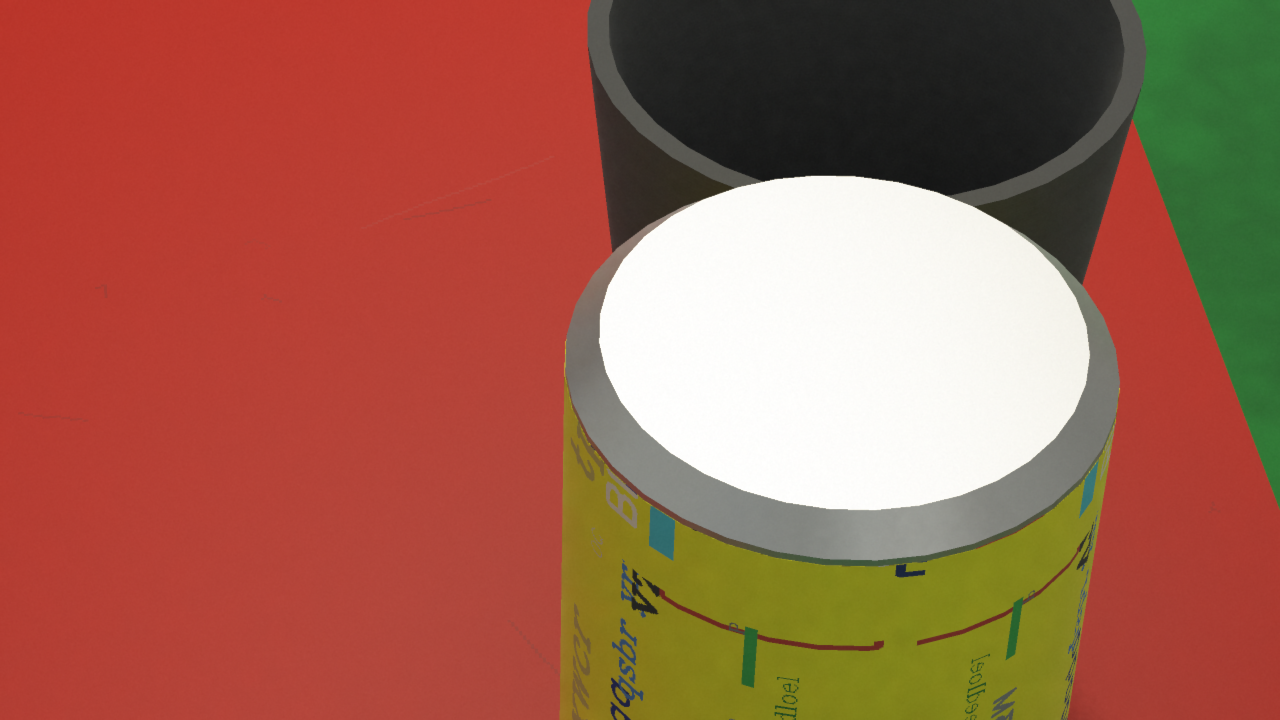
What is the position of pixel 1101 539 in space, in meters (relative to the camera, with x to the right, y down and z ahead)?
(0.074, 0.029, 0.566)

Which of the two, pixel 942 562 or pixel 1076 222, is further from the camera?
pixel 1076 222

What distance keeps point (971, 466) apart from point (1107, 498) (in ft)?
0.568

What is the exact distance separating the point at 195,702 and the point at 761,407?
0.157m

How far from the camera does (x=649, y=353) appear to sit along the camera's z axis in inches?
16.41

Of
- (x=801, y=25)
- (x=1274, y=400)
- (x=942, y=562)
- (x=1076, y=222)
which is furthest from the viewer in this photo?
(x=1274, y=400)

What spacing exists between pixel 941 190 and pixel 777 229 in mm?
111

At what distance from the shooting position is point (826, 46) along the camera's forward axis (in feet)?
1.739

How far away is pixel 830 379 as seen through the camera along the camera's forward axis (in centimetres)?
41.4

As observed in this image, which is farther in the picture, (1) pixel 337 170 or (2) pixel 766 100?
(1) pixel 337 170

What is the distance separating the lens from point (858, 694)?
414mm

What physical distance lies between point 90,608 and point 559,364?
9.2 cm

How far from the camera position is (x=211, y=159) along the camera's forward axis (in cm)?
62.9

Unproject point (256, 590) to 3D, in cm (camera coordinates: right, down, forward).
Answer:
(-6.0, 3.6, 55.4)

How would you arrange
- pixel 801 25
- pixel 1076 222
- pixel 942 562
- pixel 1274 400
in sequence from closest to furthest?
pixel 942 562 < pixel 1076 222 < pixel 801 25 < pixel 1274 400

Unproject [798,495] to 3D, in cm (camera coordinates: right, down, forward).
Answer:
(1.8, 1.5, 40.0)

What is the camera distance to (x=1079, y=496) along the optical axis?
411 millimetres

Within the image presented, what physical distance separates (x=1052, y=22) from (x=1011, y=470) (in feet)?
0.404

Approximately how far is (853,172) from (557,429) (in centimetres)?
7.2

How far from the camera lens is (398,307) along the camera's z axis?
0.602 m

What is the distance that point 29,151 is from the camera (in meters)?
0.629

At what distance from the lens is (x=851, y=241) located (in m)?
0.432
